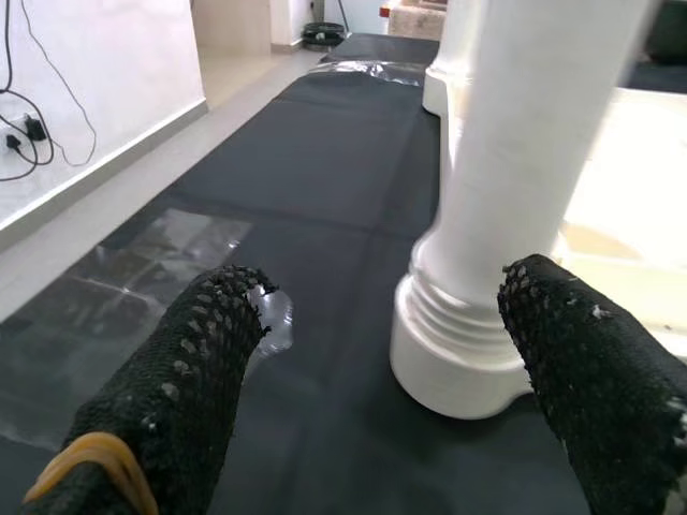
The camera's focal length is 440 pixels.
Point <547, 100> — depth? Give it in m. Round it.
0.12 m
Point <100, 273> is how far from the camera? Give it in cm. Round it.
28 cm
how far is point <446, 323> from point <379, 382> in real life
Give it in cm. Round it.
6 cm
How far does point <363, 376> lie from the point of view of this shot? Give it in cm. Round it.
21 cm
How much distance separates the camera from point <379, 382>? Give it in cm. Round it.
21 cm
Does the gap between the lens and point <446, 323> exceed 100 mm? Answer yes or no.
yes
